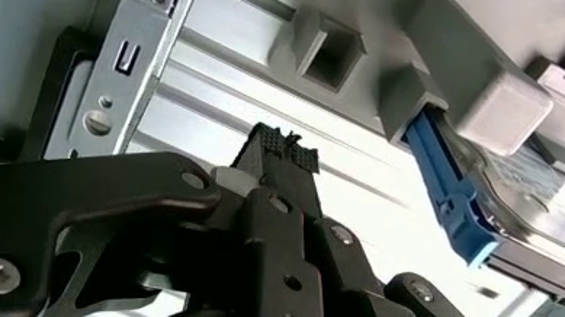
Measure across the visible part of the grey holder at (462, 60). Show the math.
Physical size ≈ 2.9 cm
Opposite edges: (443, 98), (496, 44)
Size in pixels = √((496 − 443)² + (98 − 44)²) = 76 px
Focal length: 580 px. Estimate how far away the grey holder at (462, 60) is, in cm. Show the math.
Distance from the camera = focal length × physical size / size in pixels = 580 × 2.9 / 76 = 22.1 cm
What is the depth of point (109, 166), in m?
0.104
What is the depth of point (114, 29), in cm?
17.8
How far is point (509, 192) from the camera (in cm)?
26.2
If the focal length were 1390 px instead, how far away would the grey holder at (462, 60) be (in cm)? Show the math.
Distance from the camera = focal length × physical size / size in pixels = 1390 × 2.9 / 76 = 53.0 cm
